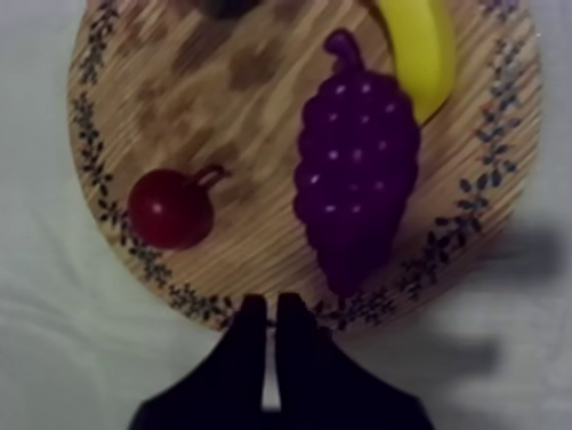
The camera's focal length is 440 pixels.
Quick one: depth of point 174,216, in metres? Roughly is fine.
0.26 m
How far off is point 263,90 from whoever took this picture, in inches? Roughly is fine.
11 in
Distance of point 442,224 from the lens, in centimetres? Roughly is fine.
24 cm
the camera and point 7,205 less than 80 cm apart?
yes
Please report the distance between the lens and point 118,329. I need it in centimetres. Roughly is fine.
34 cm
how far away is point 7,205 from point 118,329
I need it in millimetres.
176 mm
